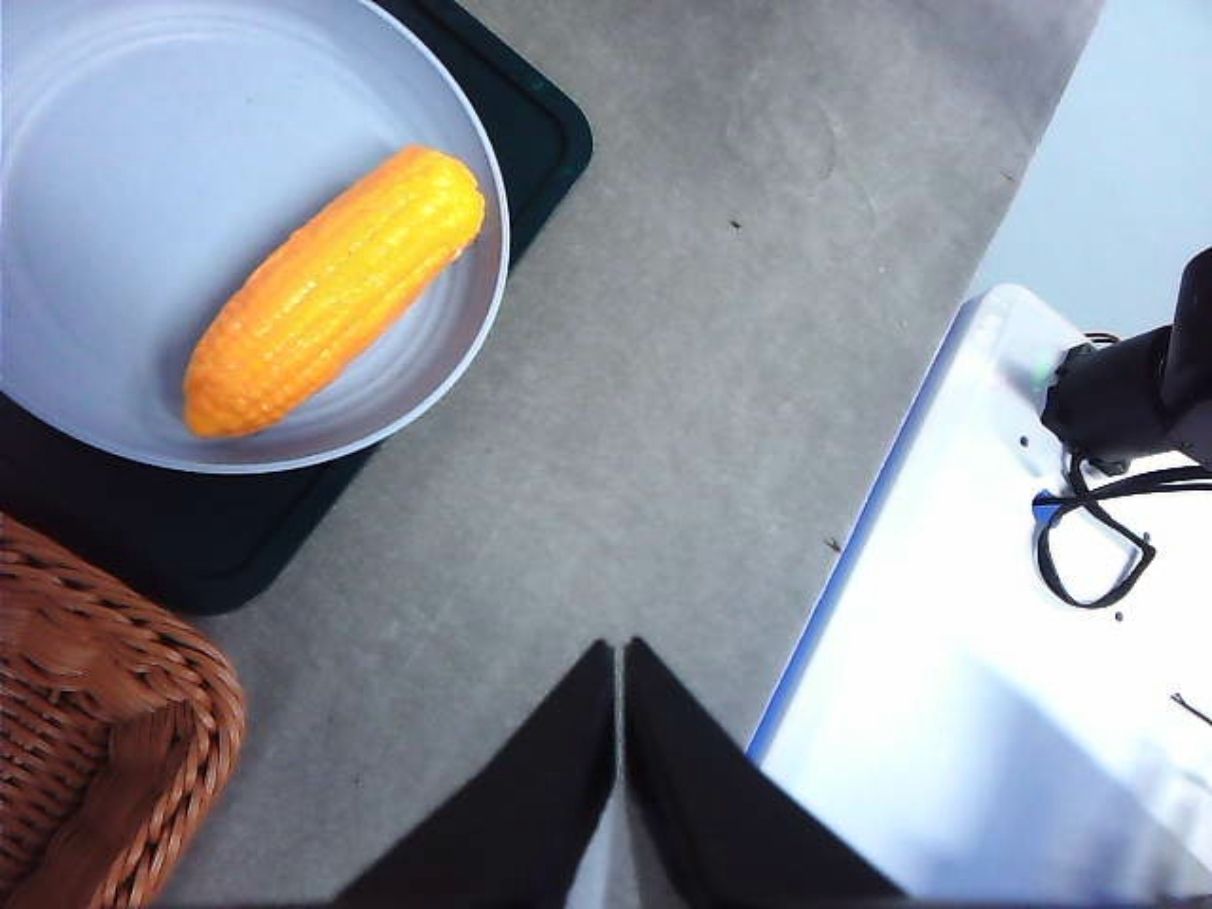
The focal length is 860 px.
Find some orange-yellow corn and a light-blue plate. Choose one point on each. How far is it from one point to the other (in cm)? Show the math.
Orange-yellow corn: at (336, 285), depth ≈ 30.3 cm
Light-blue plate: at (114, 171), depth ≈ 32.3 cm
Difference across the image ≈ 10.1 cm
Depth difference = 32.3 - 30.3 = 2.0 cm
Straight-line distance = √(difference across the image² + depth difference²) = √(10.1² + 2.0²) = 10.3 cm
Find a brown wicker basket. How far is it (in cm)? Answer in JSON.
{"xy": [95, 720], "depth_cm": 28.5}
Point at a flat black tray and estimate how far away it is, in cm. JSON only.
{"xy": [230, 540], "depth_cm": 31.9}
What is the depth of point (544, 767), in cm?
8.5
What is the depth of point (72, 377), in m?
0.296
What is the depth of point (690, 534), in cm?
39.0
